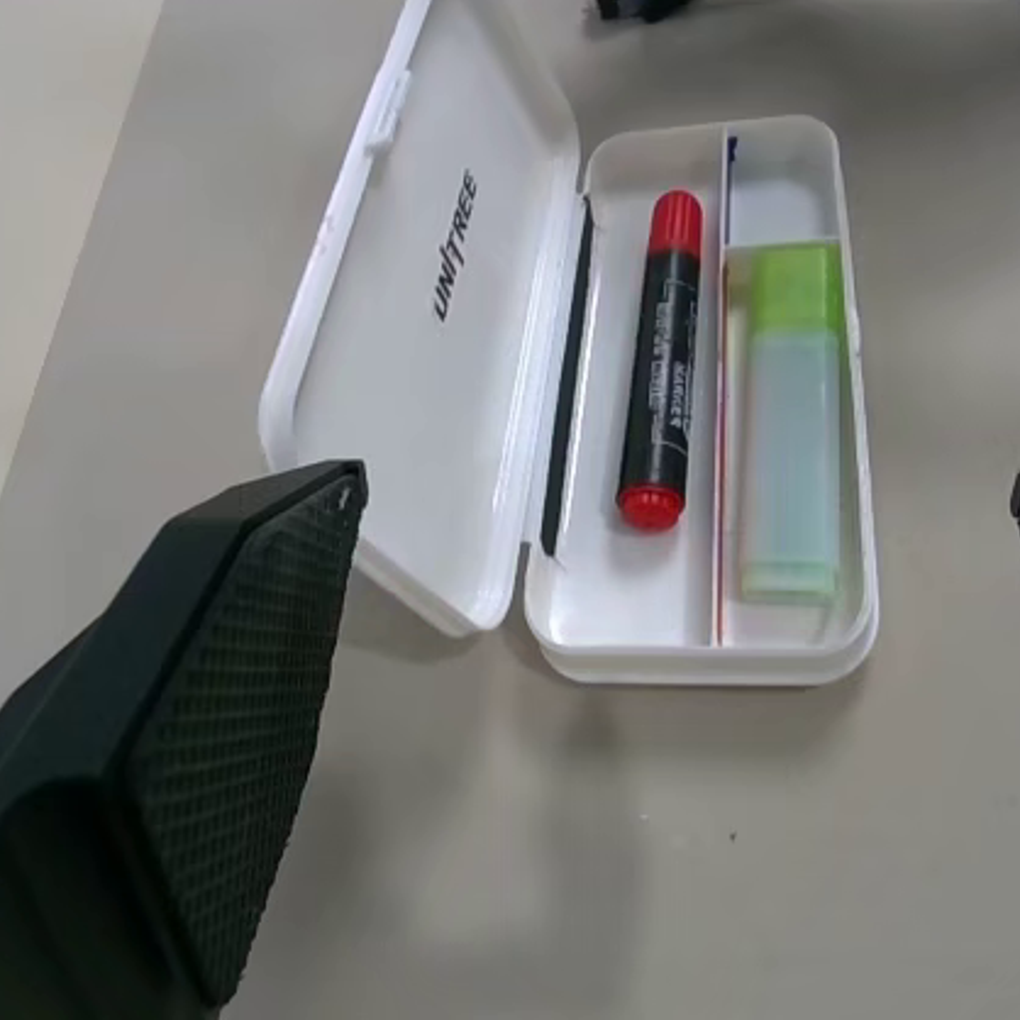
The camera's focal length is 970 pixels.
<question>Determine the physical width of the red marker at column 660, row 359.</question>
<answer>It's about 17 millimeters across.</answer>
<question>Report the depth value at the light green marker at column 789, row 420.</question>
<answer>It's about 271 millimeters away.</answer>
